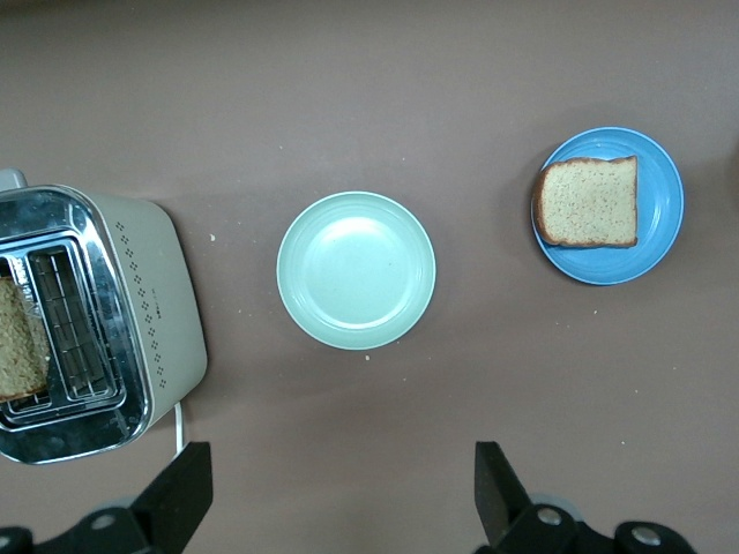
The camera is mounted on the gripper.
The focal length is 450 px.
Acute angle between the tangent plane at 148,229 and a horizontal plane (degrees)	89 deg
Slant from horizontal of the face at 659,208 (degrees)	19 deg
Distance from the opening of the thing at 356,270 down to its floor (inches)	0.6 inches
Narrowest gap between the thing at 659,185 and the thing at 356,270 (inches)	5.2 inches
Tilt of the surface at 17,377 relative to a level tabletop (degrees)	77 deg
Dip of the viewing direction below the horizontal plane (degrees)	85 deg
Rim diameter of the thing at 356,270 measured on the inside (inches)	7.3 inches
